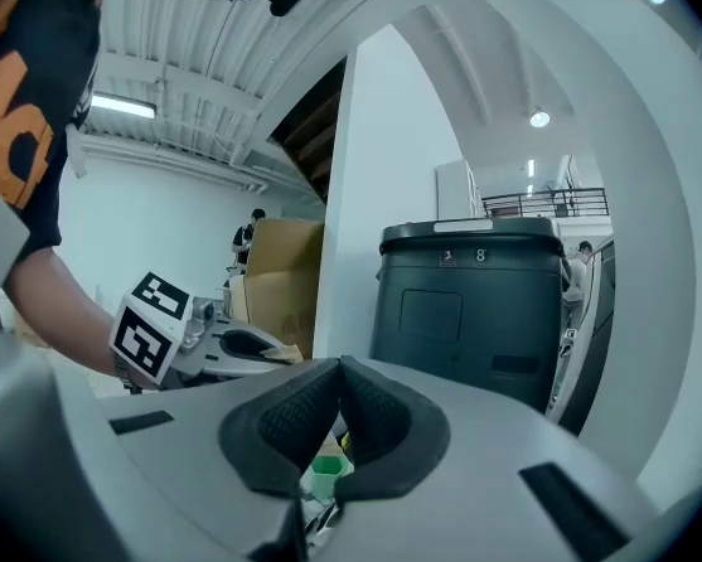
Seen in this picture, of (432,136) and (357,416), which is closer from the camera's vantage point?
(357,416)

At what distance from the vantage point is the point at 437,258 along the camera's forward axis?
46.9 centimetres

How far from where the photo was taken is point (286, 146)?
1850mm

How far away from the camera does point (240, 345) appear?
0.217 meters

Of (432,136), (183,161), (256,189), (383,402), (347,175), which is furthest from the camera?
(256,189)

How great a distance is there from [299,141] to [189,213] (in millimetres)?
2116

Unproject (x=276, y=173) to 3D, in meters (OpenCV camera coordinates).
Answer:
(-1.153, -1.658, 2.536)

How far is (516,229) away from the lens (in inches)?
12.55

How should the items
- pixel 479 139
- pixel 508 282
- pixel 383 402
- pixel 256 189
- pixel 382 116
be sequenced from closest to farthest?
pixel 383 402 → pixel 508 282 → pixel 382 116 → pixel 256 189 → pixel 479 139

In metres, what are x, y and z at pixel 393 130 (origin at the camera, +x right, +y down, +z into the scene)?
(0.269, -0.902, 0.929)

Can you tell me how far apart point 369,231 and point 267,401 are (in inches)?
31.93

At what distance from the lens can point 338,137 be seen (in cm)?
73.0

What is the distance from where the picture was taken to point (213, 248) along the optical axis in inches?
104.75

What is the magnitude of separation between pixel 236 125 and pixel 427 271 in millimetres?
2669

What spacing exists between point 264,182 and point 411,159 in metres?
2.560

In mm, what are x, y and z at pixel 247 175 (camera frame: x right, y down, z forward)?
(-1633, -1638, 2482)

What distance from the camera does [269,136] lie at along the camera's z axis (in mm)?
1669

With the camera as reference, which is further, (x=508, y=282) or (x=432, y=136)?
(x=432, y=136)

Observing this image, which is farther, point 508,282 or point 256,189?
point 256,189

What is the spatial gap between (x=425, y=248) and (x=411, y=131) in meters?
1.168

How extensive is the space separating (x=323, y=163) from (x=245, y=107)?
1.057 metres

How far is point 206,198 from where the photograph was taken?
96.46 inches

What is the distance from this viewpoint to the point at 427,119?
1.337 metres
